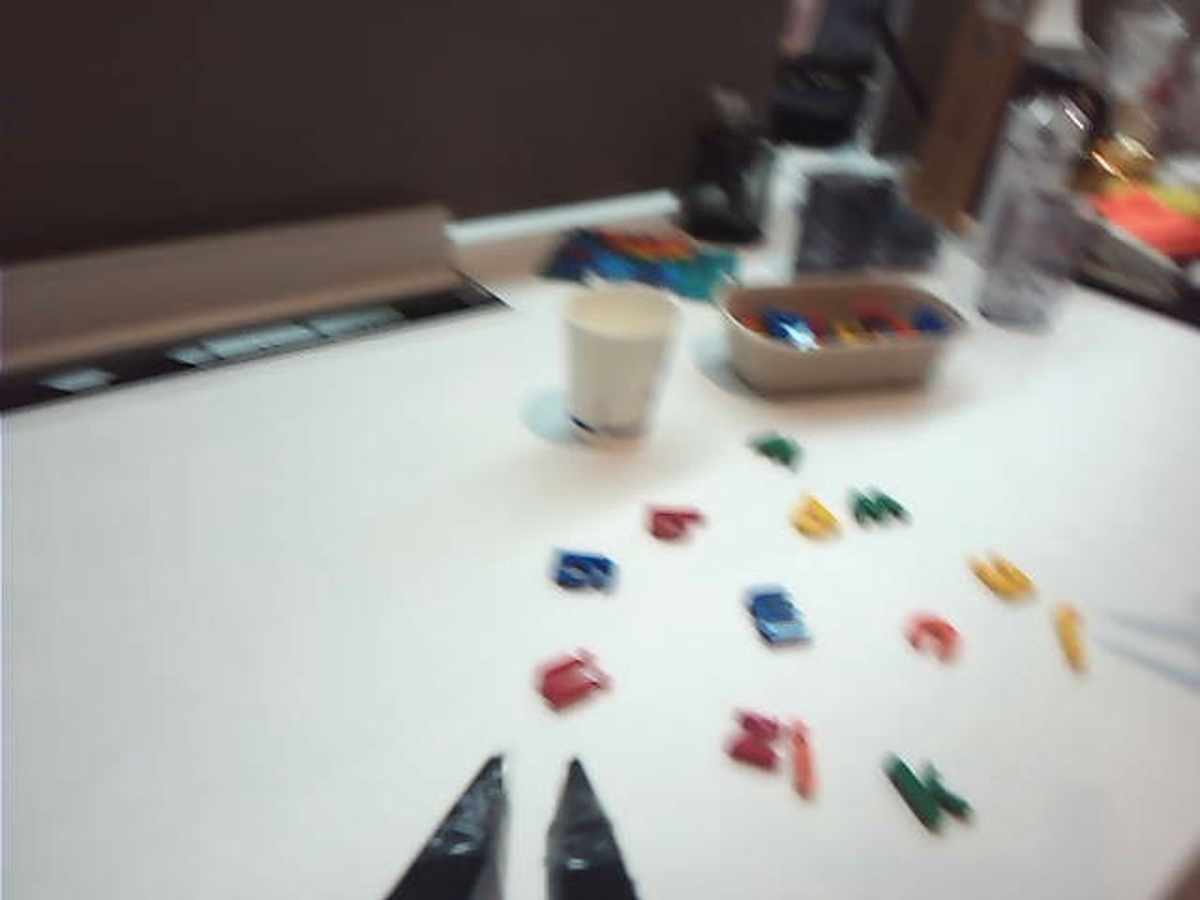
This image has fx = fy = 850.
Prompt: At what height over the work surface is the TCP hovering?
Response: The drop is 210 millimeters.

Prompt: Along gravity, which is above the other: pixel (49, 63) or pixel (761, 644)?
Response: It's pixel (49, 63).

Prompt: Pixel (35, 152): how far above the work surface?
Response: It's 115 millimeters up.

